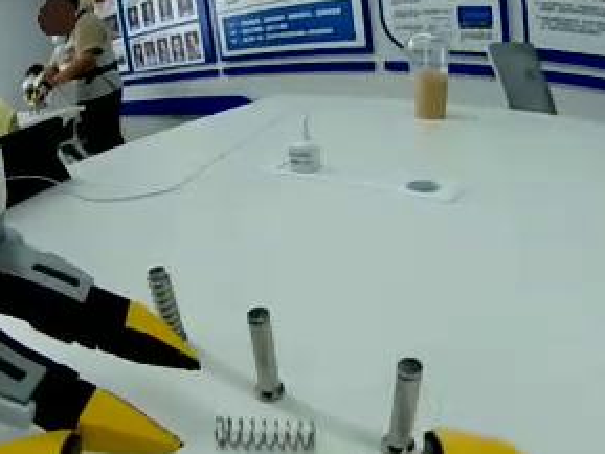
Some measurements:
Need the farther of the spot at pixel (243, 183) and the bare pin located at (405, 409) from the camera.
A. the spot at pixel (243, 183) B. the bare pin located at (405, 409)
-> A.
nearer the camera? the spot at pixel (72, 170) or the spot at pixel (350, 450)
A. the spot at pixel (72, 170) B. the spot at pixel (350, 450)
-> B.
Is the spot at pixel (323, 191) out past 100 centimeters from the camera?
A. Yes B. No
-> B.
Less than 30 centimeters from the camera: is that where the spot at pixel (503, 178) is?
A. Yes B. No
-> B.
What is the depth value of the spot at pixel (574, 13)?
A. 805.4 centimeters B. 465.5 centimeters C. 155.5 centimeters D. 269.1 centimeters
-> C.
